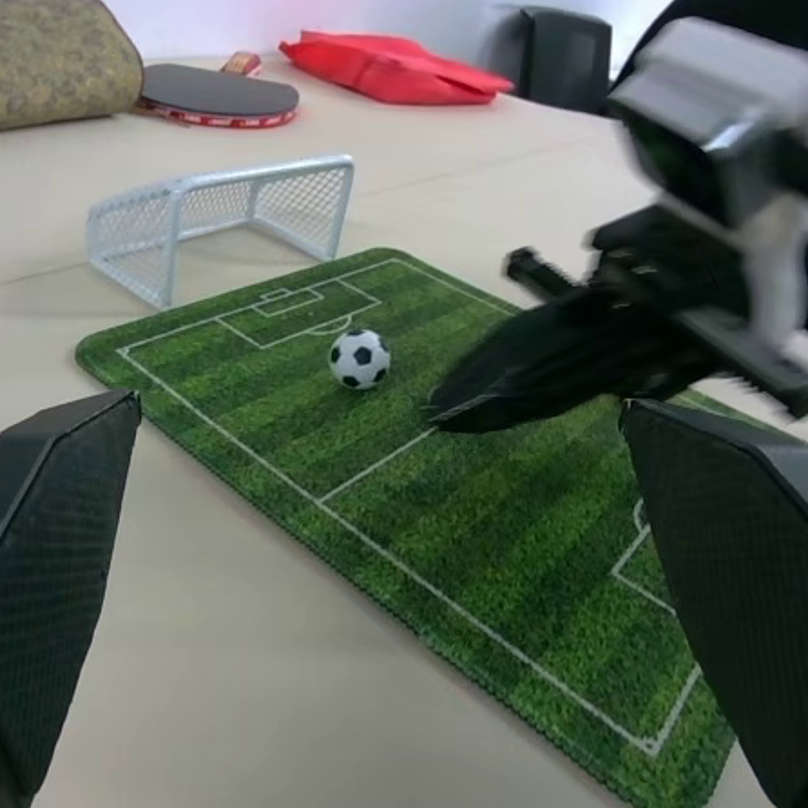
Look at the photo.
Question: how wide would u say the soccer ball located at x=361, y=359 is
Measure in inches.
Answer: 0.9

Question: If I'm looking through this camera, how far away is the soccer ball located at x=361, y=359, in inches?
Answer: 10.2

